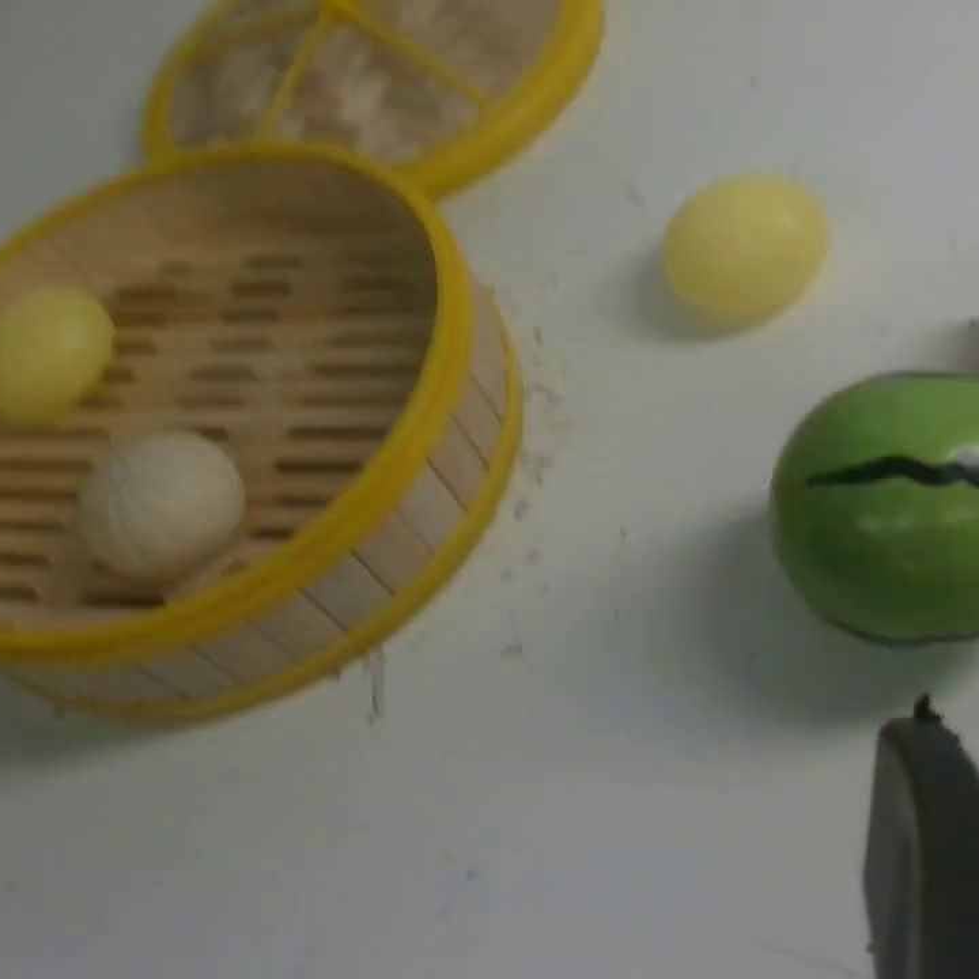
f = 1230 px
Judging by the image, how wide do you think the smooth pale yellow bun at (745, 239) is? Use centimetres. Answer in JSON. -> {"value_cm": 4.9}
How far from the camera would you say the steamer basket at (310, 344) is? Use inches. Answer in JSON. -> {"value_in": 17.3}
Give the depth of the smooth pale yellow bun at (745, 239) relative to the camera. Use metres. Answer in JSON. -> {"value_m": 0.398}
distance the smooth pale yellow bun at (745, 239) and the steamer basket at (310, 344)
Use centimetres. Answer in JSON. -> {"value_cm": 15.6}
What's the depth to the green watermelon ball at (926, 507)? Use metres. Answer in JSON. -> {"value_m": 0.286}
